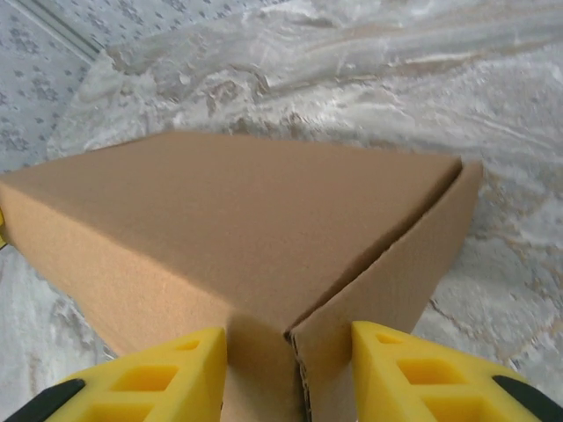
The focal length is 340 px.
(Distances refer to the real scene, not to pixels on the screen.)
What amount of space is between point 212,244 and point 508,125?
0.206 m

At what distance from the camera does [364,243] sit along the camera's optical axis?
11.2 cm

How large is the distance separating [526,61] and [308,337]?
0.825ft

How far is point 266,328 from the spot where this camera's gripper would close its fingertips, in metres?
0.013

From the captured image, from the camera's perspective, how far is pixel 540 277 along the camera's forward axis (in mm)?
179

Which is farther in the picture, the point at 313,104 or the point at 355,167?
the point at 313,104

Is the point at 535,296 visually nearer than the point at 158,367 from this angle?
No

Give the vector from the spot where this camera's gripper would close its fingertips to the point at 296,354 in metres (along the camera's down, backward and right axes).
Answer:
(-0.002, 0.013, 0.002)

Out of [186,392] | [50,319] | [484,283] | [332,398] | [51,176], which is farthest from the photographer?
[50,319]

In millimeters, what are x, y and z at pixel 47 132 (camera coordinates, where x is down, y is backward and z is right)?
(-159, -684, -474)

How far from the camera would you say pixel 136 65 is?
558mm

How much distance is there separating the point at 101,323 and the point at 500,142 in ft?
0.836

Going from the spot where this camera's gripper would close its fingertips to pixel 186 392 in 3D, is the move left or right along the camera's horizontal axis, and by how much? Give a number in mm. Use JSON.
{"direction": "left", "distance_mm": 18}

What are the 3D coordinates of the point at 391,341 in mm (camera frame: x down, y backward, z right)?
(31, -81, 26)

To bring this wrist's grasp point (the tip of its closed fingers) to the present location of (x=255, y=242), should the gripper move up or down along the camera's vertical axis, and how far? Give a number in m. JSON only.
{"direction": "up", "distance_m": 0.025}

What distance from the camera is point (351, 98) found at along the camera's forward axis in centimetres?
29.4

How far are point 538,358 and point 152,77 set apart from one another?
0.542m

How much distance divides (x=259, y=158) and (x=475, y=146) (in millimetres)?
141

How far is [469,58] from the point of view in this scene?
251 mm

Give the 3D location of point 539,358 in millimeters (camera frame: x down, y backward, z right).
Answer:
(72, -167, 126)

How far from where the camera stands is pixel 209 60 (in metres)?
0.442

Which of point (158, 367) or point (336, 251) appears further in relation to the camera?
point (336, 251)

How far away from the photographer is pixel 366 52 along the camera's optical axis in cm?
30.6

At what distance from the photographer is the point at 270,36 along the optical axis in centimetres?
39.3

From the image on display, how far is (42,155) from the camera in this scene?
618 millimetres

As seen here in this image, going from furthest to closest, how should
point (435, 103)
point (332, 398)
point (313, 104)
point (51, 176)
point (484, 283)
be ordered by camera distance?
point (313, 104) → point (435, 103) → point (51, 176) → point (484, 283) → point (332, 398)

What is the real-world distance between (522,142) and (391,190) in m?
0.117
